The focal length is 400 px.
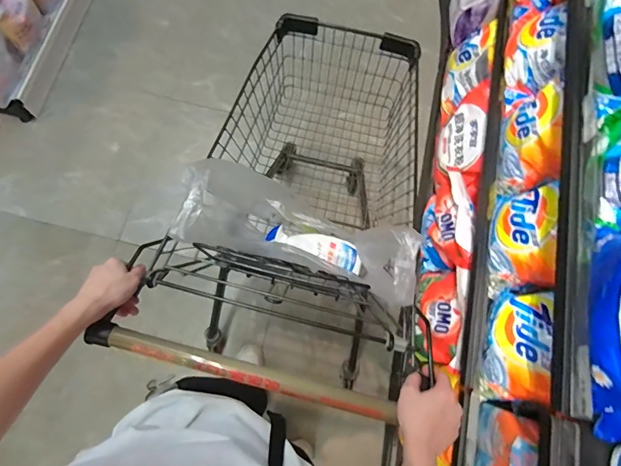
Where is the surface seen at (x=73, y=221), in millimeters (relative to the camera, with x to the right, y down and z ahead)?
(-914, -45, 1513)

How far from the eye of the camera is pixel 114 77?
5.540 feet

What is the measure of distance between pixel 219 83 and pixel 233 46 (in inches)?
10.32

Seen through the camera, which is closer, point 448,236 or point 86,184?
point 448,236

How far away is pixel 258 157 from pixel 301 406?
0.82 metres

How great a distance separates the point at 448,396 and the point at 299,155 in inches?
30.54

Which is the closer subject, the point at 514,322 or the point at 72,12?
the point at 514,322

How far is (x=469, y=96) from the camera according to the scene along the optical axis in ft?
4.11

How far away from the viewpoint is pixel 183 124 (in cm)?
167.7

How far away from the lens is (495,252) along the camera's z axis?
34.83 inches

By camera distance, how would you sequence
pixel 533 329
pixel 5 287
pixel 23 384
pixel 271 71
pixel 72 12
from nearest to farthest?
pixel 23 384
pixel 533 329
pixel 271 71
pixel 5 287
pixel 72 12

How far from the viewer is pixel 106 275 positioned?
1.711 ft

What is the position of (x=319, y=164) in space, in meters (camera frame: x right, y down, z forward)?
(0.026, -0.191, 1.112)

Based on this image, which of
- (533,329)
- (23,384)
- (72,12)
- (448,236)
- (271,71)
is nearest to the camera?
(23,384)

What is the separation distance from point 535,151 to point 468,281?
1.155 feet

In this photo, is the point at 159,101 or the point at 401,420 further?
the point at 159,101

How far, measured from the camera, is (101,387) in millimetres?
1410

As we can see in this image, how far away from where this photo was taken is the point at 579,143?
68.7 cm

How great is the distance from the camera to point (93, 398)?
139.6cm

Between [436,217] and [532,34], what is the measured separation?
528 millimetres

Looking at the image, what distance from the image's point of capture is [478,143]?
3.909 feet

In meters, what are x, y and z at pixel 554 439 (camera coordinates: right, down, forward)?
(0.354, 0.300, 0.594)

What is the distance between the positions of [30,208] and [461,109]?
156.5 centimetres
